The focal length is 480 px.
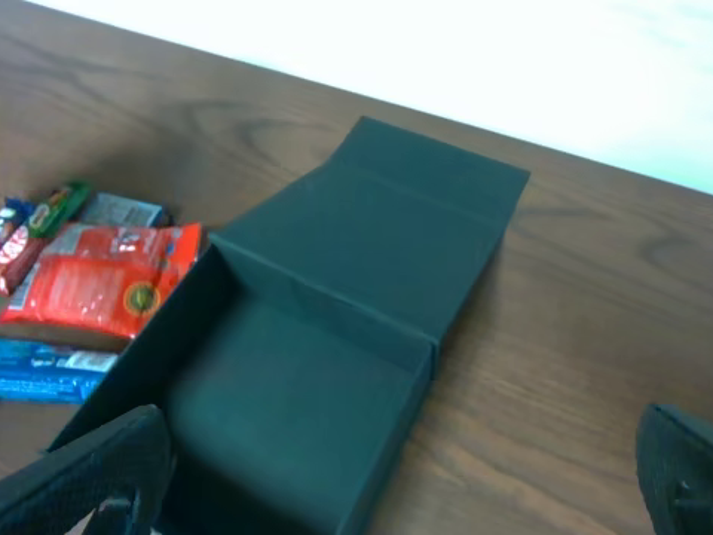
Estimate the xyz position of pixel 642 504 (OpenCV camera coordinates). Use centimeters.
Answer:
(20.7, 17.2, 33.1)

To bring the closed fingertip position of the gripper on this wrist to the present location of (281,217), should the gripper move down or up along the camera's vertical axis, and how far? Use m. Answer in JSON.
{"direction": "up", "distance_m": 0.077}

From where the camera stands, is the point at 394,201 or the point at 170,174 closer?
the point at 394,201

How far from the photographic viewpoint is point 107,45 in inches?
26.49

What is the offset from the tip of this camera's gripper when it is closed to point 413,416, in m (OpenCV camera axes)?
(0.037, 0.080, 0.274)

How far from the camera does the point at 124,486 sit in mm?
84

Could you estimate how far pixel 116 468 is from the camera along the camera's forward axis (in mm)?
82

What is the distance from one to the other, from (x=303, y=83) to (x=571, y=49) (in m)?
0.311

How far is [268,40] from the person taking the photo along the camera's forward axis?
59.4 centimetres

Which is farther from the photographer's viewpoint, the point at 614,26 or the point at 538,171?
the point at 538,171

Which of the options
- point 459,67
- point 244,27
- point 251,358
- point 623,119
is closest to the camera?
point 251,358

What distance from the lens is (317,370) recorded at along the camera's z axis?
40.8 centimetres

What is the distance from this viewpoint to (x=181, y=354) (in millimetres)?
407

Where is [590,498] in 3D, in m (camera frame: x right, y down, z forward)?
(0.171, 0.169, 0.338)

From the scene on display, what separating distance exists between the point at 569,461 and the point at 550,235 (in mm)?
206

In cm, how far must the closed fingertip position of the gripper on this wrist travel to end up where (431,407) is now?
30.5

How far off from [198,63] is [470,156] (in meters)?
0.377

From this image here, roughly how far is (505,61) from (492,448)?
0.364 meters

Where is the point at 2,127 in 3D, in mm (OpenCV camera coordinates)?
(-422, -168, 608)

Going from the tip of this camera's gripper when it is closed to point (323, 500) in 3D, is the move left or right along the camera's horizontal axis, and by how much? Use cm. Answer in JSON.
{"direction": "left", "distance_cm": 3.1}

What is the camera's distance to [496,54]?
0.469 m

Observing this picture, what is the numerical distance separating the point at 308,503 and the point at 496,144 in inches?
15.50

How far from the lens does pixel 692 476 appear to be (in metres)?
0.073

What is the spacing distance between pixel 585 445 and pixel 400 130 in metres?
0.366

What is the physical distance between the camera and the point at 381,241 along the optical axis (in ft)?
1.345

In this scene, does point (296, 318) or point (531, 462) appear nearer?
point (531, 462)

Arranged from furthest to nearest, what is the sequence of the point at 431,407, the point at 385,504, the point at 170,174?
the point at 170,174, the point at 431,407, the point at 385,504
